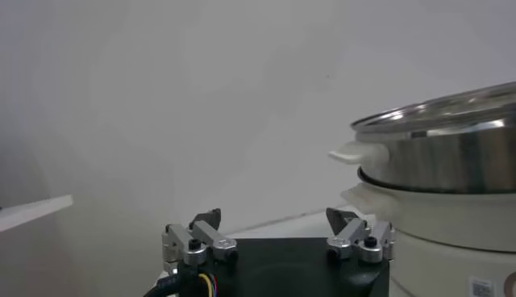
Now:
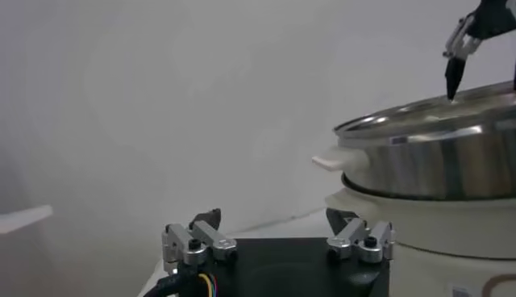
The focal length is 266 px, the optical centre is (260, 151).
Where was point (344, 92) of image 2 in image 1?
[359, 90]
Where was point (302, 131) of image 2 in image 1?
[316, 128]
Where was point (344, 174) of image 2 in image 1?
[361, 169]
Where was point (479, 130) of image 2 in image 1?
[501, 124]
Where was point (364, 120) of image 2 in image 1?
[382, 117]
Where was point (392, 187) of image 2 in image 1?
[411, 181]
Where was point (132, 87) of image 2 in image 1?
[151, 84]
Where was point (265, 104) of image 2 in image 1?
[280, 102]
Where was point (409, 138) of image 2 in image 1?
[428, 132]
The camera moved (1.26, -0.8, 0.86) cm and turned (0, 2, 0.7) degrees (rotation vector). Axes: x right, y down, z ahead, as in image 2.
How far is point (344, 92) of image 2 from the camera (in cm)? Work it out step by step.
Same point in image 1: (359, 90)
Lens distortion: small
Corrected for the turn = (359, 90) rotated by (0, -2, -0.7) degrees = (348, 90)
Disparity in x = 348 - 344 = 4 px, too small to triangulate
Estimated depth ~ 64.0 cm
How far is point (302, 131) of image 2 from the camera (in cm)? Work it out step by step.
Same point in image 1: (316, 128)
Lens distortion: small
Corrected for the turn = (316, 128) rotated by (0, -2, -0.7) degrees = (306, 128)
Disparity in x = 306 - 302 = 4 px, too small to triangulate
Estimated depth ~ 64.7 cm
